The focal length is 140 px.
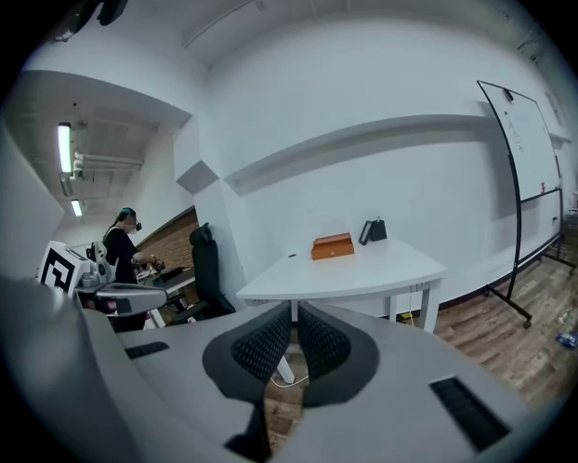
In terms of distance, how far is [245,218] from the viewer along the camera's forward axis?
1327 mm

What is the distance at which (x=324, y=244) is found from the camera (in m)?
0.969

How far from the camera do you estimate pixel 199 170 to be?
41.24 inches

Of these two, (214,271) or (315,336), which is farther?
(214,271)

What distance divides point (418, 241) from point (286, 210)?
110.9 centimetres

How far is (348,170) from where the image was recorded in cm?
96.7

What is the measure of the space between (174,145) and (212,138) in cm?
48.6

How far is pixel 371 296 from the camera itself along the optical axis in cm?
44.7

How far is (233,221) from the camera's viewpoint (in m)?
1.195

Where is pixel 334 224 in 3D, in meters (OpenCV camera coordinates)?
(0.353, -0.054, 1.067)

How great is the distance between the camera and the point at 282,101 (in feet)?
2.873

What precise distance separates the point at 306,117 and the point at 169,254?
269.9 centimetres

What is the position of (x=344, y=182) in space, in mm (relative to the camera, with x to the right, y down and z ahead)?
(419, -372, 992)

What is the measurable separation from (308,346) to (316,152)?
3.934ft

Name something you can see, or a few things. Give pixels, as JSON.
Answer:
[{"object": "container", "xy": [332, 246]}, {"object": "person", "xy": [120, 240]}]

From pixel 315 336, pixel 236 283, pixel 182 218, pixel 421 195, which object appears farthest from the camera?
pixel 182 218

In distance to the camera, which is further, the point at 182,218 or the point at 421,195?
the point at 182,218

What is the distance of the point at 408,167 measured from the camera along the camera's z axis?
80.7 cm
